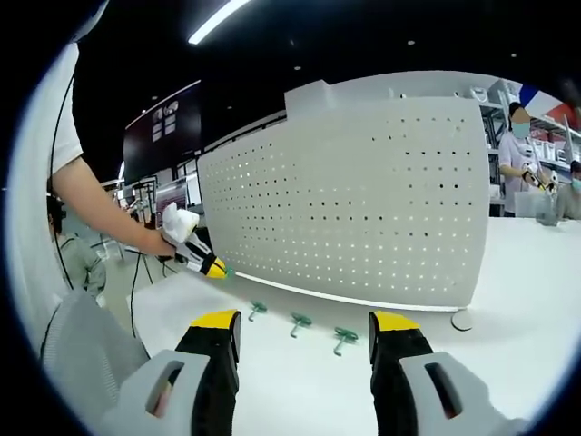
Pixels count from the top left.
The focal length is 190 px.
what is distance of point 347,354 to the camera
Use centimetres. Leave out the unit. 23.5
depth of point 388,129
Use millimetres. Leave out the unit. 251
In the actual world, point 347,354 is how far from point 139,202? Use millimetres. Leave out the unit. 4860
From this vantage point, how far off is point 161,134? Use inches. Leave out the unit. 24.8
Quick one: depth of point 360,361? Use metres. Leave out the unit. 0.215
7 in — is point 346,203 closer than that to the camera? No.
